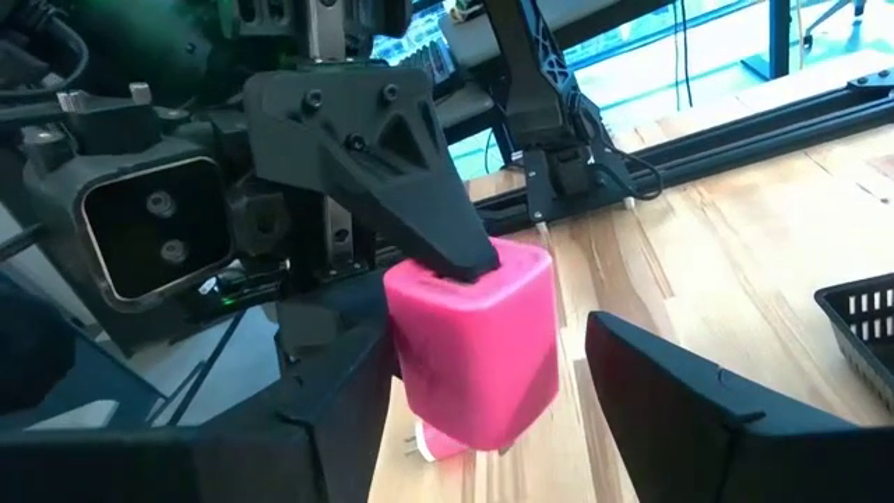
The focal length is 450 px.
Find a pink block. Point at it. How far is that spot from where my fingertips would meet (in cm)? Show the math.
Where the fingertips would meet: at (501, 331), depth ≈ 10.9 cm
Pink block: at (472, 329), depth ≈ 9.1 cm
Forward = object depth - fingertip depth = 9.1 - 10.9 = -1.8 cm
Right of the fingertips ≈ -0.7 cm
Down from the fingertips ≈ -0.4 cm
Total distance = √(forward² + right² + down²) = √((-1.8)² + (-0.7)² + (-0.4)²) = 2.0 cm
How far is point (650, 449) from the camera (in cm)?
7.9
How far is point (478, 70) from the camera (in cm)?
87.9
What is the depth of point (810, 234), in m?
0.406
